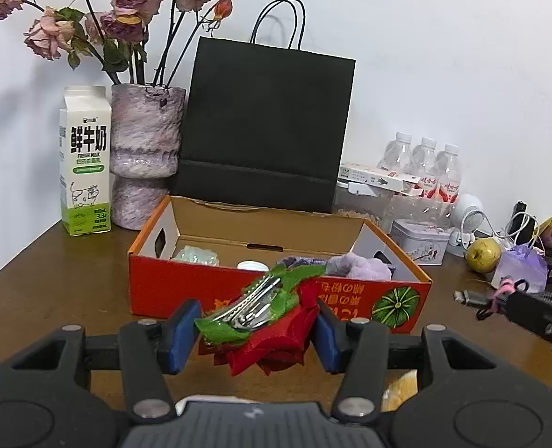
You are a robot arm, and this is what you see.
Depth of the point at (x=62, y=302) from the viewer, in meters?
About 0.327 meters.
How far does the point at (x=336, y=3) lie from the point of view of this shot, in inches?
About 22.2 inches.
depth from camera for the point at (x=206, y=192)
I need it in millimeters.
About 545 millimeters.
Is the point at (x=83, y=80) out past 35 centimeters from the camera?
Yes.
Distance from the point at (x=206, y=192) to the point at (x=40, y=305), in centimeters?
About 30.9 centimeters.
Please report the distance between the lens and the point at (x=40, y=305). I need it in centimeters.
About 31.0 centimeters.
